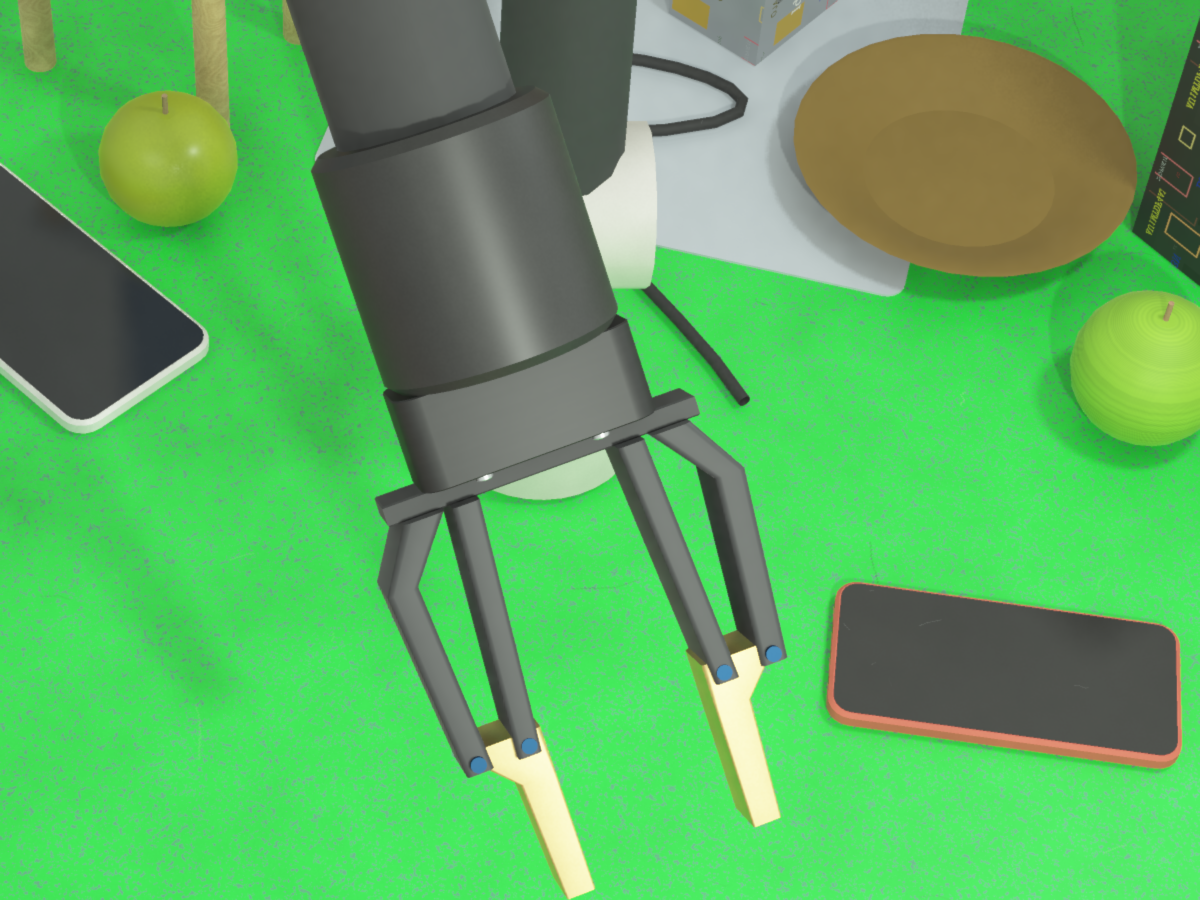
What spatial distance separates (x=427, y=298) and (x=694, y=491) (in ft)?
1.519

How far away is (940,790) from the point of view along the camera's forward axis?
3.591 feet

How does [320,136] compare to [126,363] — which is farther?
[320,136]

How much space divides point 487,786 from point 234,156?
12.94 inches

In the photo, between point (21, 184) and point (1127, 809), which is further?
point (21, 184)

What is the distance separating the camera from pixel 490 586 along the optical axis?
76.2 centimetres

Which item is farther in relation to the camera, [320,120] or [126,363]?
[320,120]

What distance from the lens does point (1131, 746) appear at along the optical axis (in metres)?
1.105

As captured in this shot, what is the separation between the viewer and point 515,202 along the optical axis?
0.728m

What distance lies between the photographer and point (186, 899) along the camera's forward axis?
1039 mm

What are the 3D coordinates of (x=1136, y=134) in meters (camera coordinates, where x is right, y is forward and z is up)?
(0.258, 1.344, 0.152)

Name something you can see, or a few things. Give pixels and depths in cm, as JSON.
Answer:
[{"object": "plate", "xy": [965, 155], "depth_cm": 131.8}]

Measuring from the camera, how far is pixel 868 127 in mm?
1322

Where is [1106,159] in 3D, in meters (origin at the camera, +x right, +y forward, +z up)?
(0.237, 1.306, 0.136)

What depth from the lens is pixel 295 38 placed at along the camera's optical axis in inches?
52.67

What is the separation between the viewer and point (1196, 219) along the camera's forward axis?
126.1 cm

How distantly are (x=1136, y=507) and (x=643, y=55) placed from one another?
0.335m

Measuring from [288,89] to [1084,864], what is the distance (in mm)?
529
